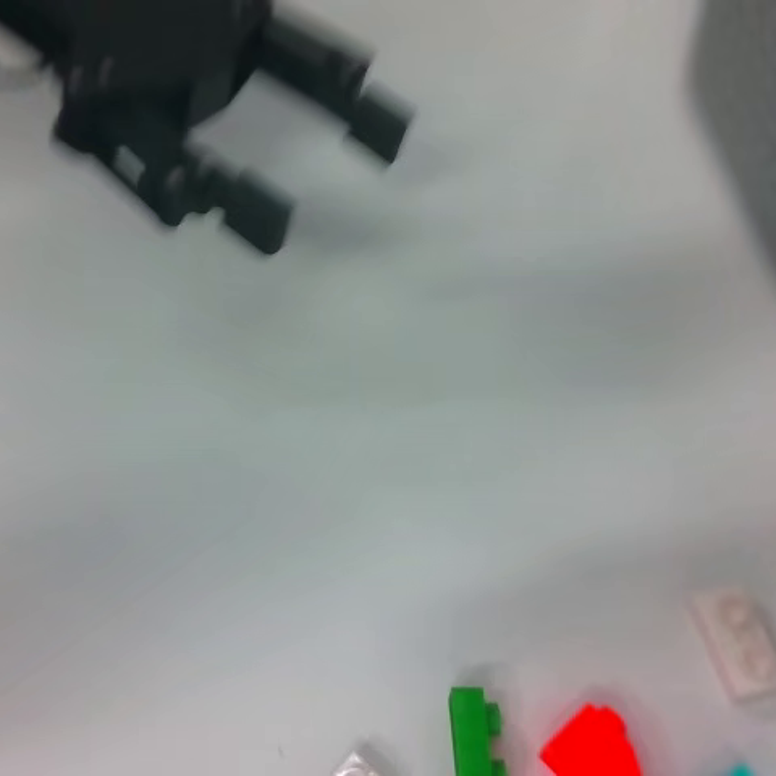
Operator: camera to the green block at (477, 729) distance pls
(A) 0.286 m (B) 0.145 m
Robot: A
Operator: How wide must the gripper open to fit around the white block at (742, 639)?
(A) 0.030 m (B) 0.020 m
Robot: B
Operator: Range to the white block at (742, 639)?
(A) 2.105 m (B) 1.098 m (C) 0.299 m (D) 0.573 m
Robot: C
